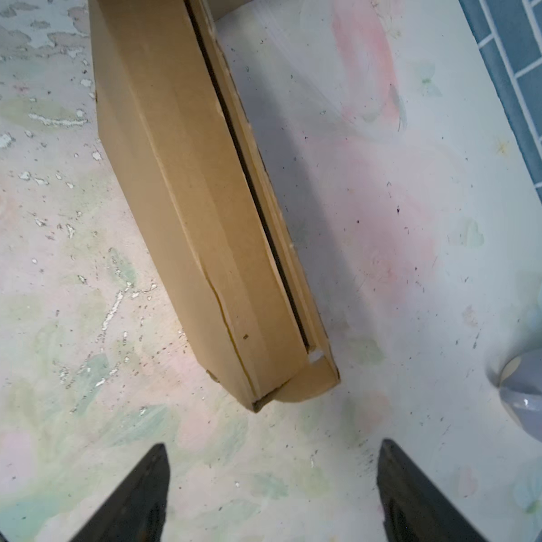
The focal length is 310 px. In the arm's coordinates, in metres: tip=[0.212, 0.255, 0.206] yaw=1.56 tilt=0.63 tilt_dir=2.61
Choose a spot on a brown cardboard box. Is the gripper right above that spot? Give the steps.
Brown cardboard box: at (175, 132)
Where the gripper would land: (192, 358)
Offset right in the image ≈ -0.025 m
Offset up in the image ≈ 0.119 m
Image right, in the arm's axes = (cos(yaw), sin(yaw)) = (cos(1.56), sin(1.56)) = (0.011, 1.000)
Image up, in the arm's axes = (-sin(yaw), cos(yaw)) = (-1.000, 0.011)
Move = offset right · image right + offset up · image up = -0.025 · (0.011, 1.000) + 0.119 · (-1.000, 0.011) = (-0.119, -0.024) m
New position = tip + move = (0.212, 0.255) + (-0.119, -0.024) = (0.093, 0.231) m
Distance to move = √((-0.119)² + (-0.024)²) = 0.121 m
Lined up (within 0.02 m)? 0.121 ≥ 0.02, so no
